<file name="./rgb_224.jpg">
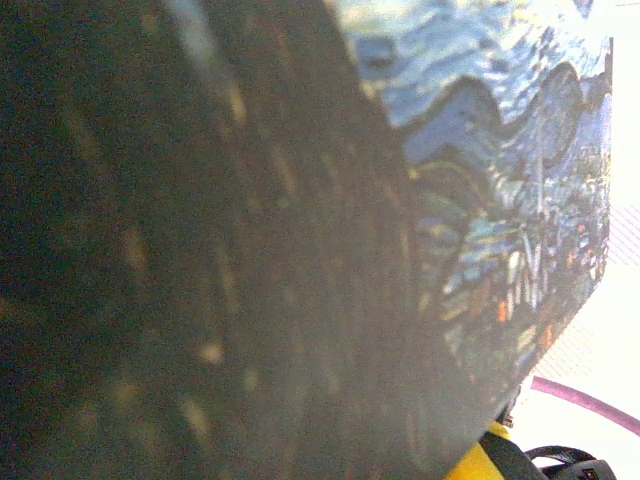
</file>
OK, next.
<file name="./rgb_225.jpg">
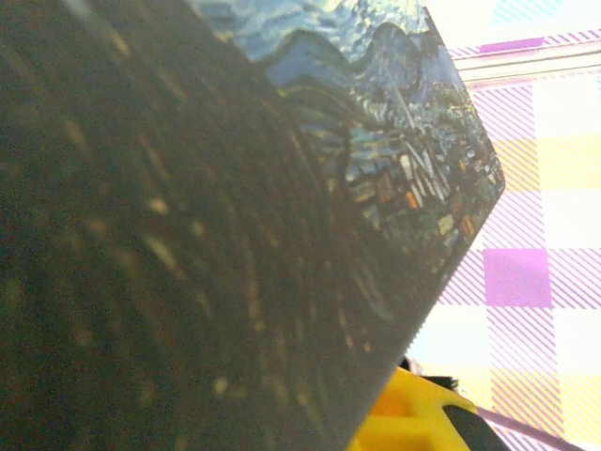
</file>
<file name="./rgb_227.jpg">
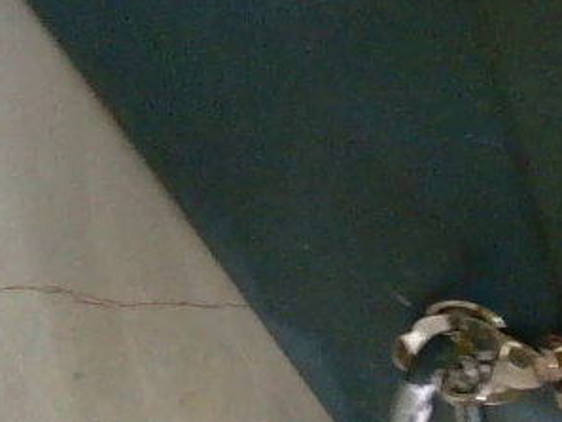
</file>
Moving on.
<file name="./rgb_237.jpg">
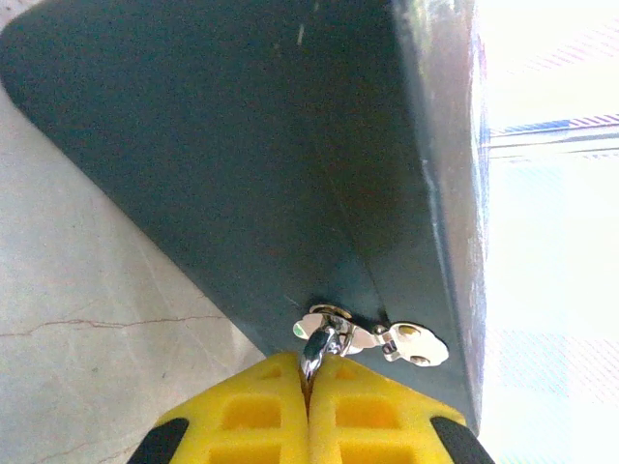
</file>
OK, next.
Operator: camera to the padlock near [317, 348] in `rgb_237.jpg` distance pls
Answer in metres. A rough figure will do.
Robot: 0.09 m.
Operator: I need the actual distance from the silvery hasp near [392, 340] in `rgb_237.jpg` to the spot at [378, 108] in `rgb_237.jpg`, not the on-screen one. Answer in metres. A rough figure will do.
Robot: 0.07 m.
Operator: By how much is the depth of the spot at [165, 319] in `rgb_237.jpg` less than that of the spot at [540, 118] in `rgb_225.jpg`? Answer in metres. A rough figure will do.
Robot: 0.48 m.
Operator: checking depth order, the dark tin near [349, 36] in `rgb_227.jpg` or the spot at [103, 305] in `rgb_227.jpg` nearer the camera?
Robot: The dark tin near [349, 36] in `rgb_227.jpg`.
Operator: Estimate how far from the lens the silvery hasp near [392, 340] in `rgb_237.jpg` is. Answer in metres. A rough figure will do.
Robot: 0.09 m.
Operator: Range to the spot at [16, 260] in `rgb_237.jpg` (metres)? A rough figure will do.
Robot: 0.07 m.
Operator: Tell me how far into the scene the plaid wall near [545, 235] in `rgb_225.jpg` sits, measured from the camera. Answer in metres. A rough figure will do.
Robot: 0.55 m.
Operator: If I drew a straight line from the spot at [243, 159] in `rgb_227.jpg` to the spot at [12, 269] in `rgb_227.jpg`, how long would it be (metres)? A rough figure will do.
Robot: 0.03 m.
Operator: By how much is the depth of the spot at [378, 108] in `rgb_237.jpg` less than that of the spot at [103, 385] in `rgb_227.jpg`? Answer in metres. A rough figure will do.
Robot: 0.06 m.
